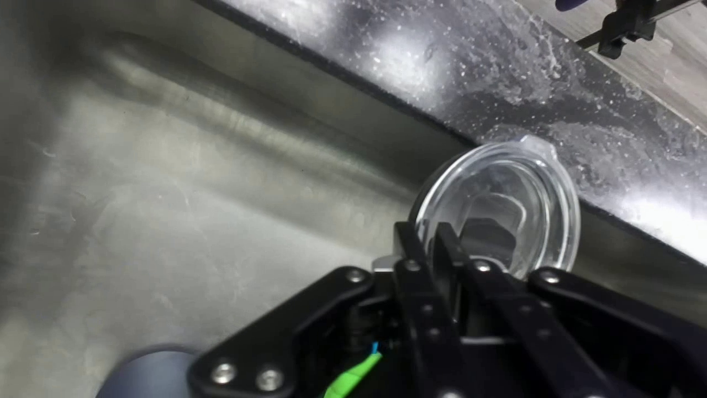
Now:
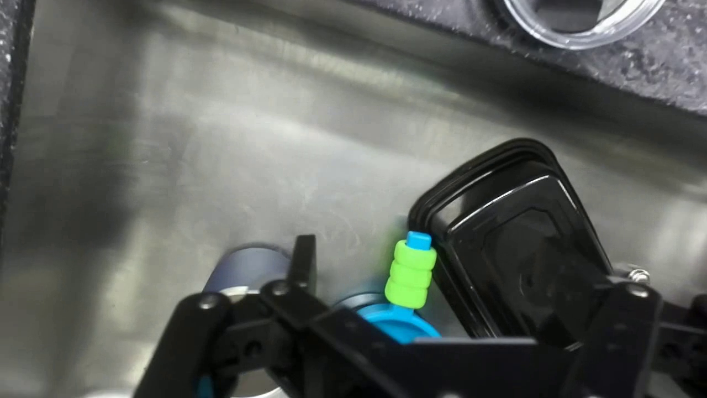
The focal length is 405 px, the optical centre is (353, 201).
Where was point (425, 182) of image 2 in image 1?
hidden
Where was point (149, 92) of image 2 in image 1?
[62, 149]
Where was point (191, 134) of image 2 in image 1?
[107, 204]
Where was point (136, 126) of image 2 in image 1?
[33, 188]
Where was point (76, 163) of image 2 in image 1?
out of view
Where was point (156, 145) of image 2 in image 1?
[55, 214]
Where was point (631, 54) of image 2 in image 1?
[582, 168]
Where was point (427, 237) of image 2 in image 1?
hidden
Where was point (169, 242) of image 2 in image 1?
[46, 341]
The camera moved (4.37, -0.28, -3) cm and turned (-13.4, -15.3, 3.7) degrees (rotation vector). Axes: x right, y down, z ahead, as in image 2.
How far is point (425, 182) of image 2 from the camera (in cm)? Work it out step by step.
In image 1: hidden, so can't triangulate
Depth by eye ≈ 36.6 cm
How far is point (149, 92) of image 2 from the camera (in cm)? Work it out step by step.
In image 1: (62, 149)
Lens distortion: small
With the camera's turn undone = (62, 149) rotated by (13.4, 15.3, -3.7) degrees = (188, 77)
Disparity in x = 188 - 149 = 39 px
Pixels from centre = 188 - 353 = -165 px
Depth = (focal length · move right - pixels from centre · move ahead) / disparity = (405 · 4.37 - (-165) · (-3)) / 39 = (1769.85 - 495) / 39 = 1274.85 / 39 = 32.7 cm
